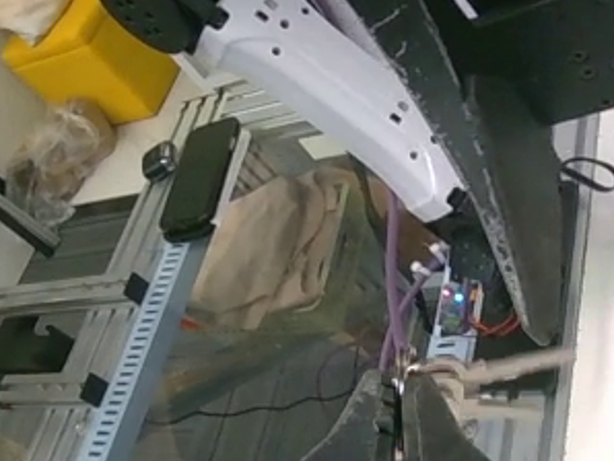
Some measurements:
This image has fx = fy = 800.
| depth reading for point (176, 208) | 944 millimeters |
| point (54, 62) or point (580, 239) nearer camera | Point (580, 239) |
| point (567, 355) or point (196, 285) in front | Point (567, 355) |
